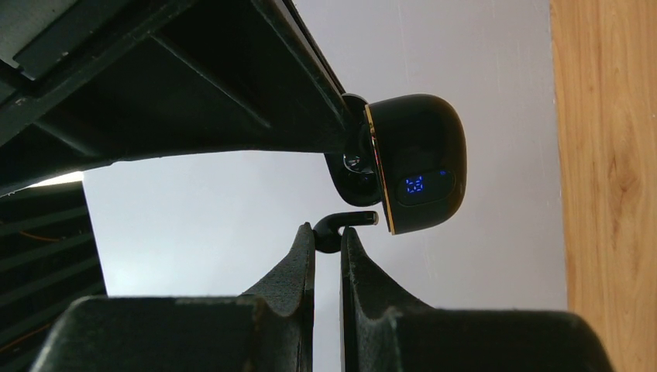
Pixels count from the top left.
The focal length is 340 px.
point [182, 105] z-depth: 9 centimeters
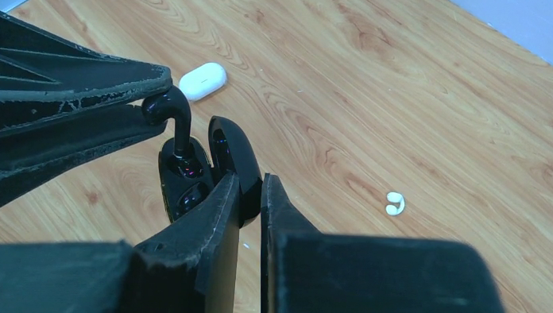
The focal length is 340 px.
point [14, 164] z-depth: 10 centimeters
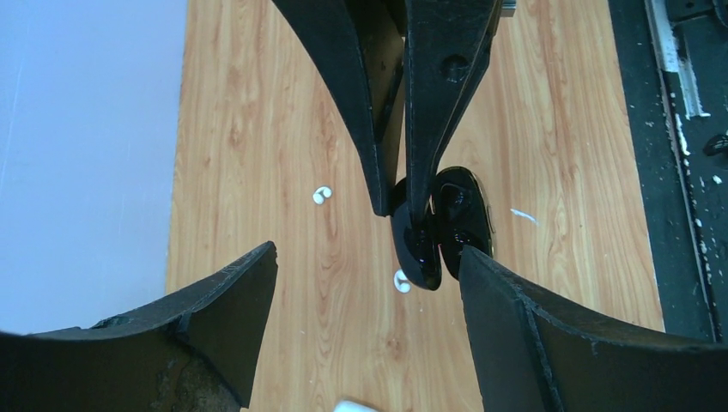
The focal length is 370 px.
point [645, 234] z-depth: 36 centimeters
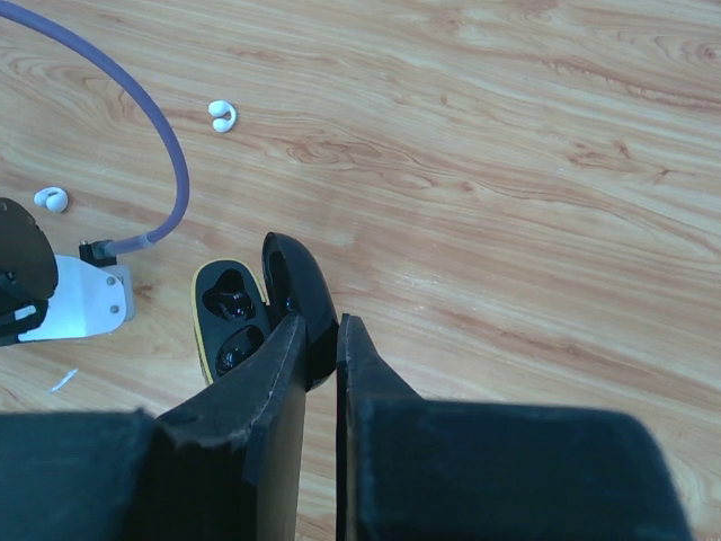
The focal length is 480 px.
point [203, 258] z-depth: 41 centimeters
